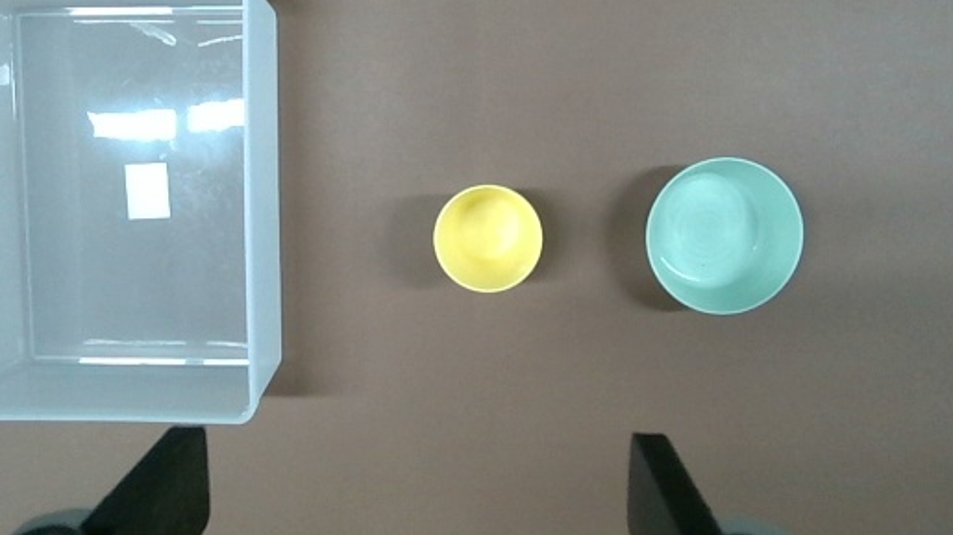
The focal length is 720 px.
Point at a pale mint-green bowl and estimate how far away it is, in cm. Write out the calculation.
Pixel: (722, 236)
Opposite edges: (644, 236), (804, 236)
Apparent size = 804 - 644 = 160 px
True size ≈ 11.9 cm
Distance = focal length * true size / apparent size = 720 * 11.9 / 160 = 53.5 cm
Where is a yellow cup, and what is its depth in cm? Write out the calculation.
Pixel: (487, 239)
Opposite edges: (432, 239), (543, 239)
Apparent size = 543 - 432 = 111 px
True size ≈ 8.4 cm
Distance = focal length * true size / apparent size = 720 * 8.4 / 111 = 54.5 cm
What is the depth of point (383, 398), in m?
0.60
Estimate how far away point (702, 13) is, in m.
0.58
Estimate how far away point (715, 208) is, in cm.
58.6
